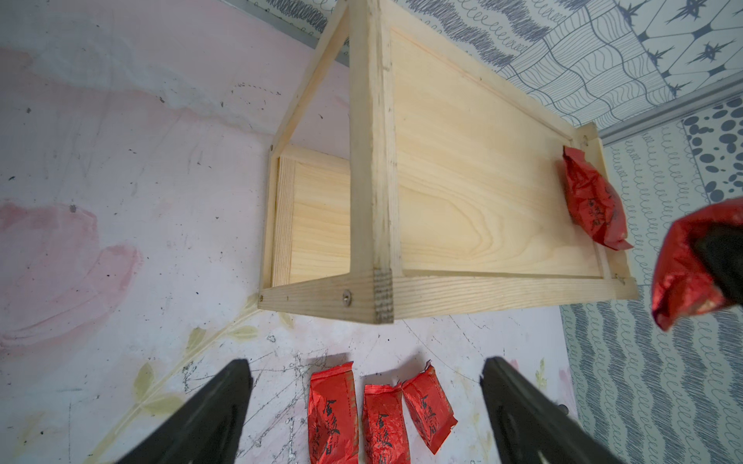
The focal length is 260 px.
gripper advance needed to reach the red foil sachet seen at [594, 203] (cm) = 15.5
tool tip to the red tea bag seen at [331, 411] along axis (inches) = 4.1
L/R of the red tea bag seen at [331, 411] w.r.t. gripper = left
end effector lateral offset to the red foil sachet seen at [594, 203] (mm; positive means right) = 205
